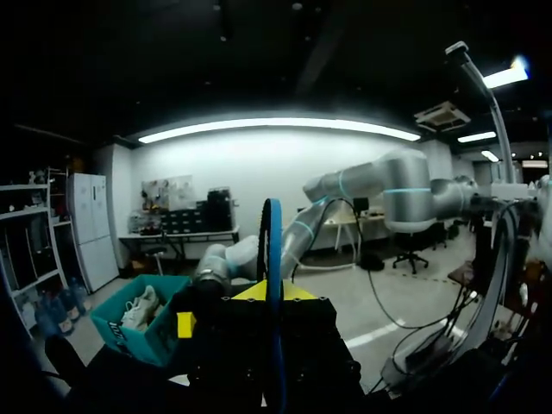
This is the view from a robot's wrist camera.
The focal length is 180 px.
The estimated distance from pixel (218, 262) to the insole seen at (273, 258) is 0.37 m.
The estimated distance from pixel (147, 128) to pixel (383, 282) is 4.65 m.
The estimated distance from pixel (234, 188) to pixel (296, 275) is 1.77 m.
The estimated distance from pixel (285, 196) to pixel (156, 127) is 2.72 m.
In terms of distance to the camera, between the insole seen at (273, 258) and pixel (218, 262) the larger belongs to pixel (218, 262).
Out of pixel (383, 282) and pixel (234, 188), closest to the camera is pixel (383, 282).
